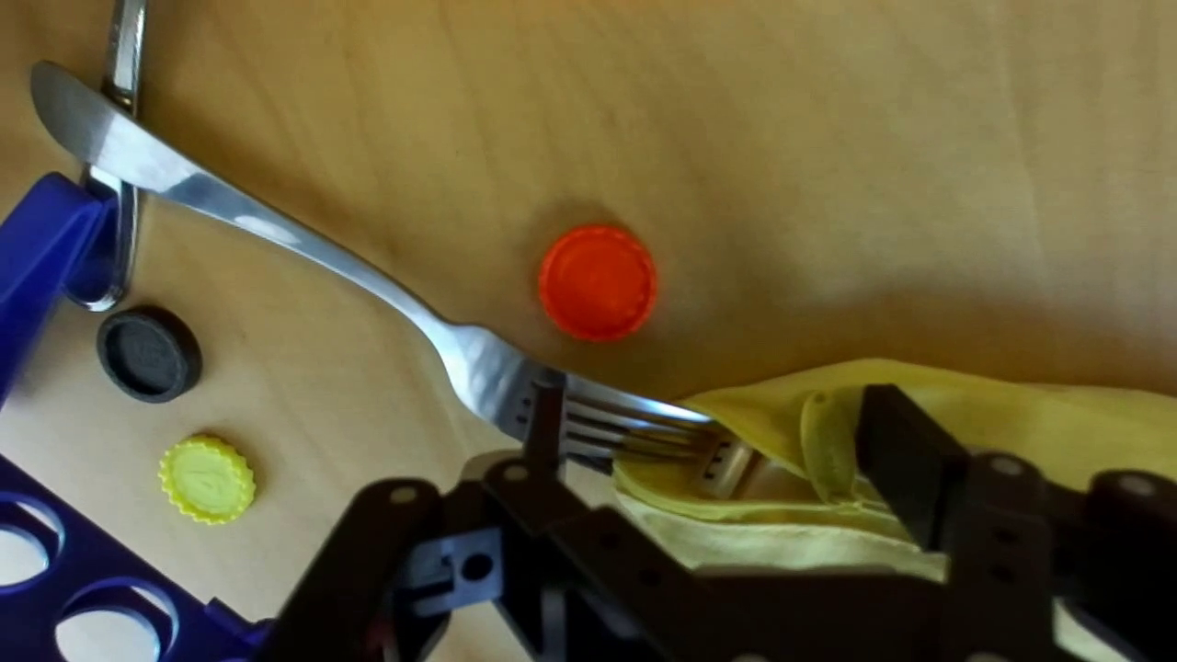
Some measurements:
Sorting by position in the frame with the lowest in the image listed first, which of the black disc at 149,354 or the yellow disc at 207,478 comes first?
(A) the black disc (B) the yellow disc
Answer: B
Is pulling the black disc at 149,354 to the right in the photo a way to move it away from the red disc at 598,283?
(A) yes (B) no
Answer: B
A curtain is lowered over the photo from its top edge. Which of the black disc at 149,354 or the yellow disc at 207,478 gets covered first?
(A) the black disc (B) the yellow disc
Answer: A
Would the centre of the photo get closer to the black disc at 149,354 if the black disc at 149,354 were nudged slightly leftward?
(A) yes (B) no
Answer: B
